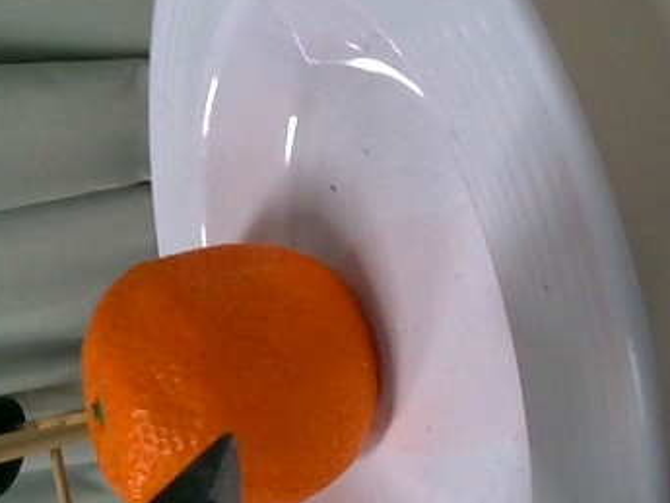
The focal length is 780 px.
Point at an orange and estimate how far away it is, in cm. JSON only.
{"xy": [243, 338], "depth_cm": 17.3}
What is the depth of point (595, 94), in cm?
11.6
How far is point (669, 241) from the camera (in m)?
0.111
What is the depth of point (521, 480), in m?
0.152
